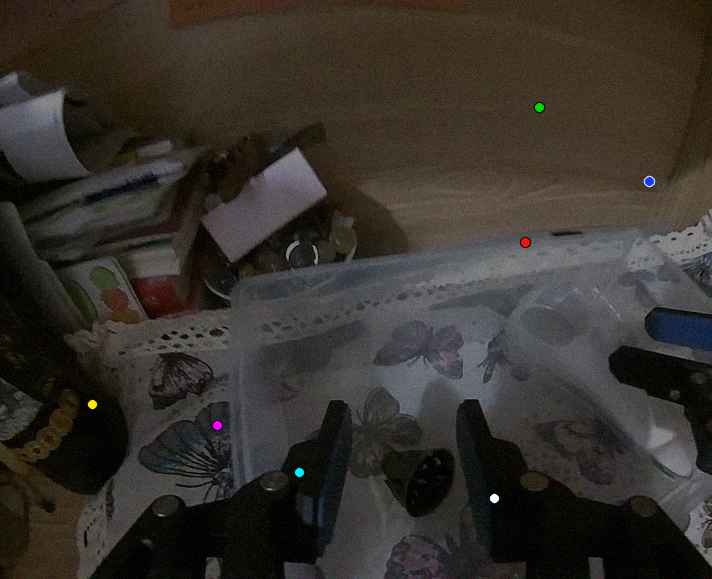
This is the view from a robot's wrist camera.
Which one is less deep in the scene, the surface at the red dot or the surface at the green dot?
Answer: the surface at the red dot
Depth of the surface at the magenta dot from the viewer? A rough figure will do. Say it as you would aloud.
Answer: eighteen centimetres
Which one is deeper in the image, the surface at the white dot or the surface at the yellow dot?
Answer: the surface at the yellow dot
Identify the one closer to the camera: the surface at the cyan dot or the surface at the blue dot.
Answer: the surface at the cyan dot
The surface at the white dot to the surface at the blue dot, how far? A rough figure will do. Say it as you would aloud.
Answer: forty-six centimetres
